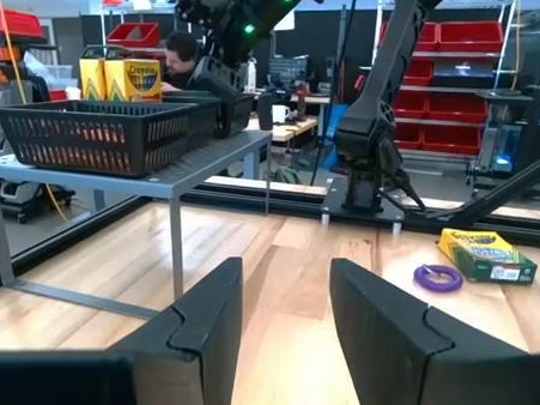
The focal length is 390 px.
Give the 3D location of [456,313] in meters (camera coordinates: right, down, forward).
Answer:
(0.188, 0.112, 0.395)

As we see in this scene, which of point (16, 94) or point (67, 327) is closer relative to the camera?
point (67, 327)

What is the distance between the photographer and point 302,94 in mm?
2466

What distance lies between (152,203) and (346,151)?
0.34 m

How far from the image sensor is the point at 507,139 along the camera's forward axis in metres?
3.48

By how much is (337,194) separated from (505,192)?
9.71 inches

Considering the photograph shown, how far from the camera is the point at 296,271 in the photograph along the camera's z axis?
1.526 feet

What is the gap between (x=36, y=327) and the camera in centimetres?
34.3

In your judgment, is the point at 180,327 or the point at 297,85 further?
the point at 297,85

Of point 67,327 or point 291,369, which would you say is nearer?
point 291,369

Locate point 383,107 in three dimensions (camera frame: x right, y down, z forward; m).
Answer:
(0.165, -0.138, 0.573)

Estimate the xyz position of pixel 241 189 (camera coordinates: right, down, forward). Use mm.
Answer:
(-52, -22, 699)

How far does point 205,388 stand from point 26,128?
1.114 feet

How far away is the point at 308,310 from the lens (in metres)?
0.39

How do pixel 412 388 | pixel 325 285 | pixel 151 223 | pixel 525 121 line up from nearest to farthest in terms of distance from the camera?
1. pixel 412 388
2. pixel 325 285
3. pixel 151 223
4. pixel 525 121

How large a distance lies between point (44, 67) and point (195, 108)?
248.6 centimetres

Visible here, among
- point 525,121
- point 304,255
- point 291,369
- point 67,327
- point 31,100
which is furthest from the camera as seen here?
point 525,121

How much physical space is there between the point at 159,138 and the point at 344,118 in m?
0.33

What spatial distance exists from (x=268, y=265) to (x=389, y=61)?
0.34m

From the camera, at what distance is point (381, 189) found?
613 mm

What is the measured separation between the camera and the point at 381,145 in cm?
57.0

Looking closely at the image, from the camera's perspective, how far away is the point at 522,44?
11.441 feet

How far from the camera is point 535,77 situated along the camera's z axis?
348.6 centimetres
